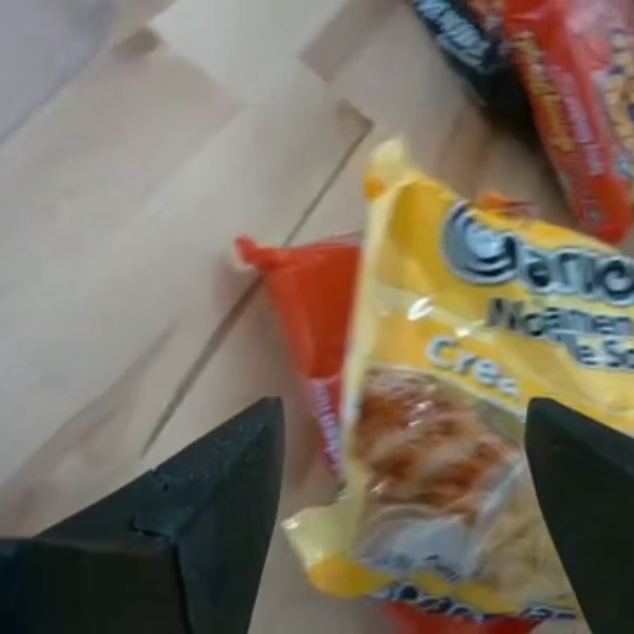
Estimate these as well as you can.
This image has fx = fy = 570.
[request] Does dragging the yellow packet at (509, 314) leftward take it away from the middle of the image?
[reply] no
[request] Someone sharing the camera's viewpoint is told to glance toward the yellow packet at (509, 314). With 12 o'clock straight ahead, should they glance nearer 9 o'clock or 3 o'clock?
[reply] 3 o'clock
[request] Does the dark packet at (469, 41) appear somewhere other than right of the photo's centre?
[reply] no
